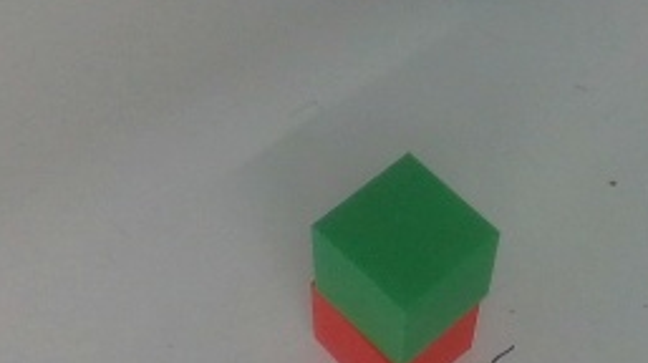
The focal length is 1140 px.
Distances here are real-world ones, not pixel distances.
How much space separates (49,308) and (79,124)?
0.335 feet

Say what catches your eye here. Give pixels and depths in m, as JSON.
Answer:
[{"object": "green cube", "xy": [402, 250], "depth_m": 0.414}]

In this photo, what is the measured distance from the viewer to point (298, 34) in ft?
2.00

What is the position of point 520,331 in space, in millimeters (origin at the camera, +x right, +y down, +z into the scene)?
(87, 67, 503)

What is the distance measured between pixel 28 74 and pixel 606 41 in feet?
0.97

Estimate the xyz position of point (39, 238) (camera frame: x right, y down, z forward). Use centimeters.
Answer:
(-12.9, 2.6, 54.8)

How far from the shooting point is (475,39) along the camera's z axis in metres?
0.60

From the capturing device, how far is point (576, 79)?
583 mm

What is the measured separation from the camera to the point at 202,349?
51.0cm

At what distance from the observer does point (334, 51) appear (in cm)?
60.2

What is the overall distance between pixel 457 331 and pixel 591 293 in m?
0.08

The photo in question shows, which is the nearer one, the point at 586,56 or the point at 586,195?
the point at 586,195

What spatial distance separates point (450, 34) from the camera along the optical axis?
60.5 centimetres

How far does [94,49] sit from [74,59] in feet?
0.04

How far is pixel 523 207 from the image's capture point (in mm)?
541

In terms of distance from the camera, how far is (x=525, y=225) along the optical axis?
534mm

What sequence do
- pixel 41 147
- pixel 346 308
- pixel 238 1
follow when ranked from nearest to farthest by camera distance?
pixel 346 308 < pixel 41 147 < pixel 238 1
